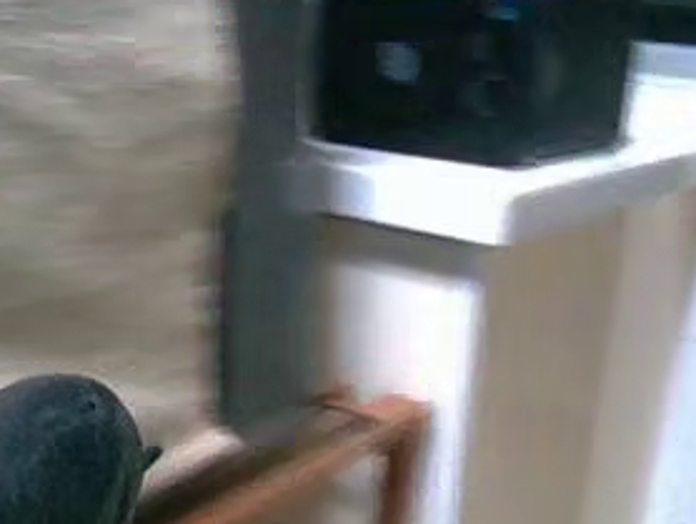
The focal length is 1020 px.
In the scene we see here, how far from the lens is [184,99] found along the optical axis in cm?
46.7

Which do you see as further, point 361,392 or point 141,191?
point 361,392

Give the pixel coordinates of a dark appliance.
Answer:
(476, 61)

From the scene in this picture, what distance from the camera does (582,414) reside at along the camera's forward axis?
2.961 ft

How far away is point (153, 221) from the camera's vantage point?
1.541ft

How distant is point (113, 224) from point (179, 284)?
5.7cm

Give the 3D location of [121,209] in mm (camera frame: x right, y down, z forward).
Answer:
(-100, -22, 450)

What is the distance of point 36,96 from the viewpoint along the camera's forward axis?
40.1 cm

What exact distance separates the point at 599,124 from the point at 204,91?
0.475m

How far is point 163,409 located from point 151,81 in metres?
0.159

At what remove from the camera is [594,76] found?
827mm

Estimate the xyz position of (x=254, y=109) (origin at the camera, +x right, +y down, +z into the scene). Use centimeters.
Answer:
(-4.8, -7.6, 52.2)

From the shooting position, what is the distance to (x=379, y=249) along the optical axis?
0.715 metres

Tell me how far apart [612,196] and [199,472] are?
1.399 ft

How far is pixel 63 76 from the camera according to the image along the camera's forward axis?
411 mm

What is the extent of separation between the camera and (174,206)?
478 mm
